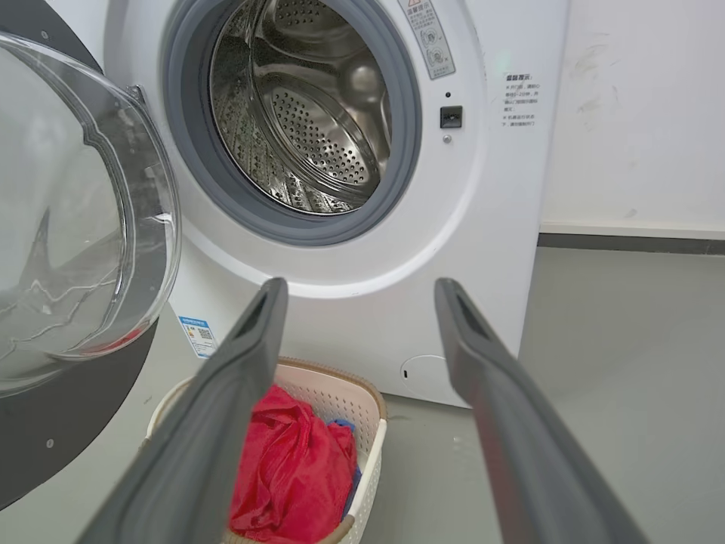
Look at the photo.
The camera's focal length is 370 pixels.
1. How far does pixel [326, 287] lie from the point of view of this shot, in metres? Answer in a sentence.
From where the picture was taken, pixel [326, 287] is about 0.564 metres away.
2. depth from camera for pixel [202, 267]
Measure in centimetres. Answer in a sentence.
The distance from the camera to pixel [202, 267] is 60.4 centimetres.
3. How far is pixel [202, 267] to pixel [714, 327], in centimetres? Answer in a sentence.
Taking depth into account, pixel [202, 267] and pixel [714, 327] are 96.9 centimetres apart.
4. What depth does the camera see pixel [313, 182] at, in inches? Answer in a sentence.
The camera sees pixel [313, 182] at a depth of 33.0 inches.
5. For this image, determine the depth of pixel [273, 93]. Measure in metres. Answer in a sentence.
Pixel [273, 93] appears at a camera distance of 0.794 metres.
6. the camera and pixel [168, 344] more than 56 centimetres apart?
Yes.
